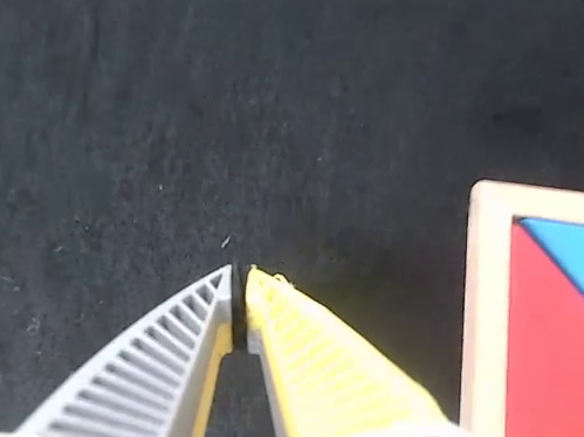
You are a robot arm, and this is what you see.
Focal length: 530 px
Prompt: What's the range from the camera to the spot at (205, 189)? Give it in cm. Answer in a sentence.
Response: The distance from the camera to the spot at (205, 189) is 16.9 centimetres.

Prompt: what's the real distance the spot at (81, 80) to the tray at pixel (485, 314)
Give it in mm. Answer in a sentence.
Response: The distance of the spot at (81, 80) from the tray at pixel (485, 314) is about 147 millimetres.

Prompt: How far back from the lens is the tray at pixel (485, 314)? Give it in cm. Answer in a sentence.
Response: From the lens, the tray at pixel (485, 314) is about 16.1 centimetres away.

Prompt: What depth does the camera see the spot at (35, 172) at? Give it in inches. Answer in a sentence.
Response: The z-distance from the camera to the spot at (35, 172) is 6.6 inches.

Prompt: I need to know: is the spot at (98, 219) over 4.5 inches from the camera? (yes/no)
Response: yes

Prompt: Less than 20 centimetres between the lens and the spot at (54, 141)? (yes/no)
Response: yes

